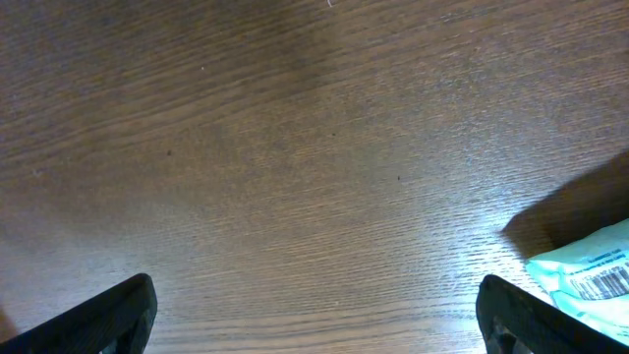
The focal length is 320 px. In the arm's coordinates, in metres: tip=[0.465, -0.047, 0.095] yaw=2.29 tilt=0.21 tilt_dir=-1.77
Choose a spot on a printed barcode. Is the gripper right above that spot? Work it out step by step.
Printed barcode: at (605, 285)
Where the gripper would land: (333, 190)
Error right in the picture ≈ 0.133 m
Error up in the picture ≈ -0.032 m
Picture right, in the arm's axes = (cos(yaw), sin(yaw)) = (cos(2.29), sin(2.29)) = (-0.659, 0.752)
Picture up, in the arm's axes = (-sin(yaw), cos(yaw)) = (-0.752, -0.659)
Move = error right · picture right + error up · picture up = 0.133 · (-0.659, 0.752) + (-0.032) · (-0.752, -0.659) = (-0.064, 0.121) m
Target = tip + move = (0.465, -0.047) + (-0.064, 0.121) = (0.401, 0.074) m
Distance to move = √((-0.064)² + 0.121²) = 0.137 m
Lined up (within 0.02 m)? 0.137 ≥ 0.02, so no
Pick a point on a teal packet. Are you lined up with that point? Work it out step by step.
Teal packet: at (580, 271)
Where the gripper would land: (333, 190)
Error right in the picture ≈ 0.124 m
Error up in the picture ≈ -0.028 m
Picture right, in the arm's axes = (cos(yaw), sin(yaw)) = (cos(2.29), sin(2.29)) = (-0.659, 0.752)
Picture up, in the arm's axes = (-sin(yaw), cos(yaw)) = (-0.752, -0.659)
Move = error right · picture right + error up · picture up = 0.124 · (-0.659, 0.752) + (-0.028) · (-0.752, -0.659) = (-0.061, 0.112) m
Target = tip + move = (0.465, -0.047) + (-0.061, 0.112) = (0.404, 0.065) m
Distance to move = √((-0.061)² + 0.112²) = 0.128 m
Lined up (within 0.02 m)? 0.128 ≥ 0.02, so no
